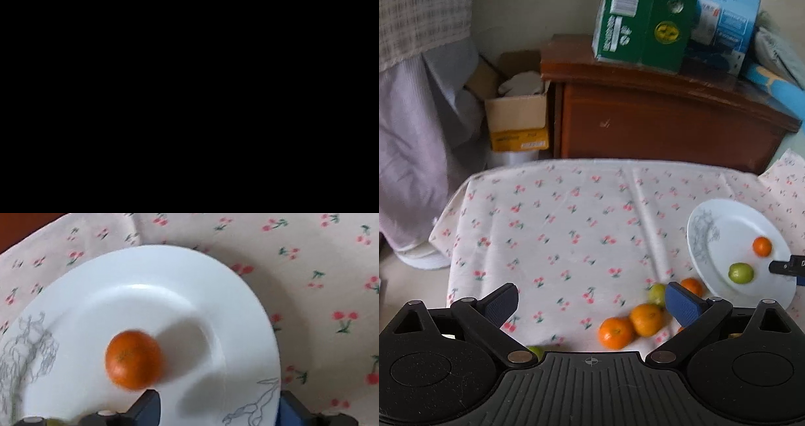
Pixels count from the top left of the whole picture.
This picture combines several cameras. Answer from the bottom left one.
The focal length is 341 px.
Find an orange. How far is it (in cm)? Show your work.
Pixel: (133, 359)
Opposite edges: (106, 373), (160, 347)
Span in pixels = sqrt((160 - 106)^2 + (373 - 347)^2) = 60 px
Actual span ≈ 3.3 cm
Distance = focal length * actual span / span in pixels = 341 * 3.3 / 60 = 18.8 cm
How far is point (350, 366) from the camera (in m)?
0.169
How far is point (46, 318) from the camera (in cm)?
23.2
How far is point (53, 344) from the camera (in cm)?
22.1
